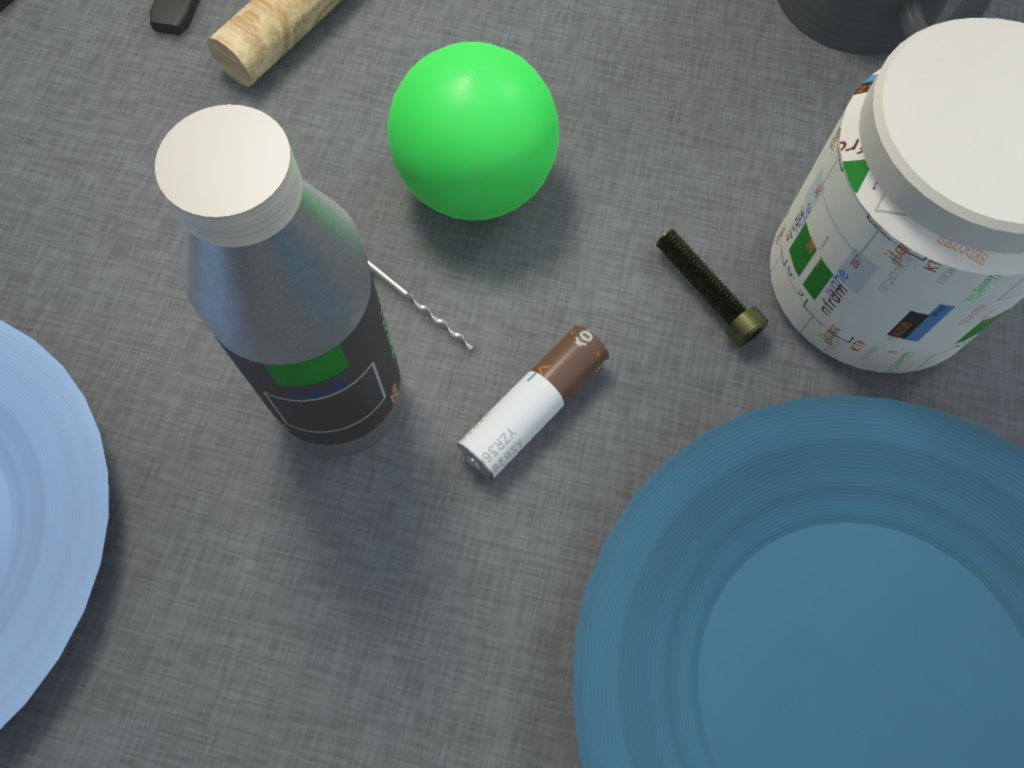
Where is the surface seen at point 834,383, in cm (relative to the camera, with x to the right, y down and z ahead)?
(12.6, 0.0, 33.9)

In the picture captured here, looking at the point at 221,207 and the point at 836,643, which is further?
the point at 836,643

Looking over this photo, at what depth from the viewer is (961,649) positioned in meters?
0.299

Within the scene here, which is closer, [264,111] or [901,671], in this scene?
[901,671]

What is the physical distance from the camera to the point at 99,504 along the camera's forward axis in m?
0.302

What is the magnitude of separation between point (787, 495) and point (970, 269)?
9.9 cm

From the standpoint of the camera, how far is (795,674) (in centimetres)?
29.5

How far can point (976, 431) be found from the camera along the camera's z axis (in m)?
0.312

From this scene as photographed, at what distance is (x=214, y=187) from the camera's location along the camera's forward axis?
191mm

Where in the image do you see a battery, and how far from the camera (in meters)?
(533, 401), 0.315 meters

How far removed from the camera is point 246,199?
0.190 meters

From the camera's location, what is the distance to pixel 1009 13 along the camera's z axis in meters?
0.408

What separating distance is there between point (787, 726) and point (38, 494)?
272 mm

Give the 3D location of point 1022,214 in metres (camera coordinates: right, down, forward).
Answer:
(0.144, -0.048, 0.245)

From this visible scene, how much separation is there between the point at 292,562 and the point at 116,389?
0.325 ft

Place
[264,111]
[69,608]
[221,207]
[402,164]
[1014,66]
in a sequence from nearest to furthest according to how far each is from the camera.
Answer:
[221,207] < [1014,66] < [69,608] < [402,164] < [264,111]

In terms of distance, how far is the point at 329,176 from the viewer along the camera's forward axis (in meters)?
0.371

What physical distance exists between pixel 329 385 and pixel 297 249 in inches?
2.39
